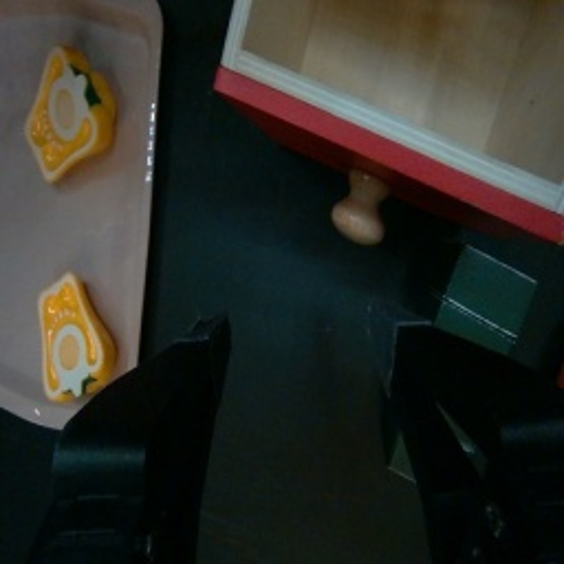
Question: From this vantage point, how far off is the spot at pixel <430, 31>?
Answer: 0.187m

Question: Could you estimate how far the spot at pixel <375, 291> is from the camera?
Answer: 0.203m

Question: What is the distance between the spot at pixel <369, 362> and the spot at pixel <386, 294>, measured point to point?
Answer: 0.033m

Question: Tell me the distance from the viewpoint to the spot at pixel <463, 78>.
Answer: 0.185m

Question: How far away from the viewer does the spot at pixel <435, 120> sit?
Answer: 0.189m

